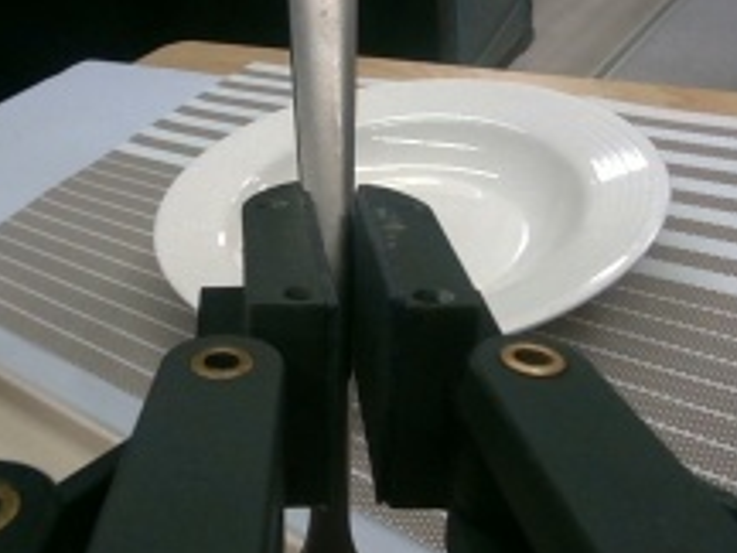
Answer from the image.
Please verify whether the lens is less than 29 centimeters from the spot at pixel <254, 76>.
No
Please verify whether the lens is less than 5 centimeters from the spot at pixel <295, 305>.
No
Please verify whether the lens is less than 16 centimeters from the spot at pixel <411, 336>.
Yes
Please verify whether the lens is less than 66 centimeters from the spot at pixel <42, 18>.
No
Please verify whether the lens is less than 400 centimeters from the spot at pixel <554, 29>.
Yes
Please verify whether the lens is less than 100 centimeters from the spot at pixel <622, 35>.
No
